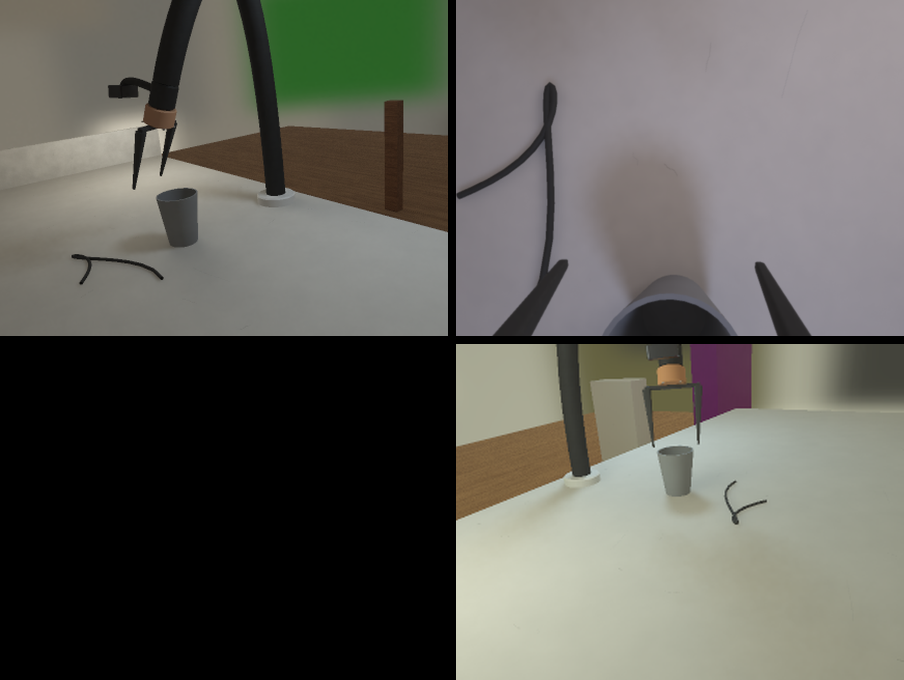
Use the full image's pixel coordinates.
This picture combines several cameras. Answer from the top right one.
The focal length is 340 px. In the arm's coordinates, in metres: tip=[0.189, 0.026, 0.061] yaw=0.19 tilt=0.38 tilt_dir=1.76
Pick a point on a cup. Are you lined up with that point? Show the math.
Cup: at (670, 319)
Where the gripper would land: (669, 234)
Error right in the image ≈ 0.001 m
Error up in the image ≈ -0.064 m
Image right, in the arm's axes = (cos(yaw), sin(yaw)) = (cos(0.19), sin(0.19)) = (0.982, 0.189)
Image up, in the arm's axes = (-sin(yaw), cos(yaw)) = (-0.189, 0.982)
Move = error right × image right + error up × image up = 0.001 × (0.982, 0.189) + (-0.064) × (-0.189, 0.982) = (0.013, -0.063) m
New position = tip + move = (0.189, 0.026) + (0.013, -0.063) = (0.202, -0.037) m
Distance to move = √(0.013² + (-0.063)²) = 0.064 m
Lined up (within 0.02 m)? 0.064 ≥ 0.02, so no
